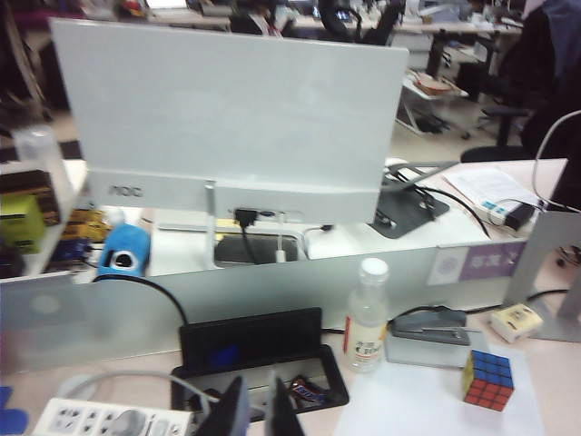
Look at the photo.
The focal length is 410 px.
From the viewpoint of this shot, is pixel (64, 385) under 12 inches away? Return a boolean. False
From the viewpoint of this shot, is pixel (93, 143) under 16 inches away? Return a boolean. False
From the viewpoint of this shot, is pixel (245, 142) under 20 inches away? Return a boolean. False
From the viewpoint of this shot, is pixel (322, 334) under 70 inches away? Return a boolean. True
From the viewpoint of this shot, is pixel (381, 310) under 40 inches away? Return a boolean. True
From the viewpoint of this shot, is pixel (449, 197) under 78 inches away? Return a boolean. True
